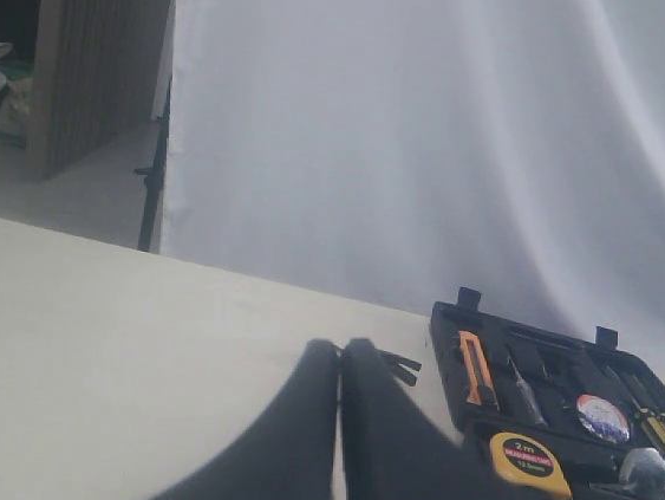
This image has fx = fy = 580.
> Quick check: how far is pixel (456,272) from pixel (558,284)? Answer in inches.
around 4.8 inches
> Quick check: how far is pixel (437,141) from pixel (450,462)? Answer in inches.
around 25.0 inches
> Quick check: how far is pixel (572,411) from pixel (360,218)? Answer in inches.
around 13.1 inches
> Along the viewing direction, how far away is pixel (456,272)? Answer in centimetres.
around 73.1 centimetres
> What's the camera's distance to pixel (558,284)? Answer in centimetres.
around 70.9 centimetres
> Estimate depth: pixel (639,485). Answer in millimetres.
around 391 millimetres
